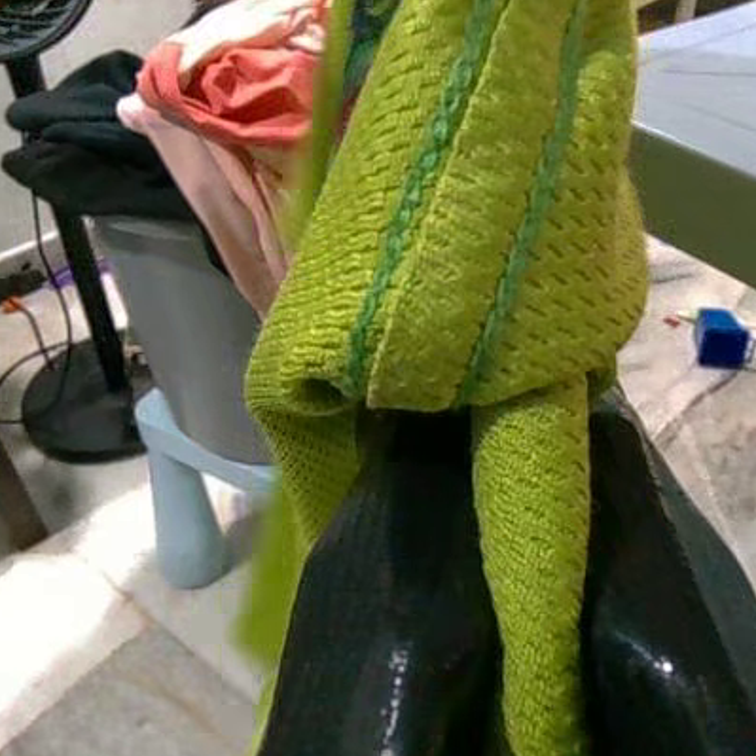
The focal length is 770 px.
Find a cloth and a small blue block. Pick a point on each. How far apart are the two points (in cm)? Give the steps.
Cloth: at (468, 264), depth ≈ 6.0 cm
Small blue block: at (722, 340), depth ≈ 131.5 cm
Gap across the image ≈ 48.9 cm
Depth gap = 131.5 - 6.0 = 125.5 cm
Distance = √(gap across the image² + depth gap²) = √(48.9² + 125.5²) = 134.7 cm
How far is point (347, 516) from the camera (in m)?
0.065
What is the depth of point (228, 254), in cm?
54.4
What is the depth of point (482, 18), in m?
0.060
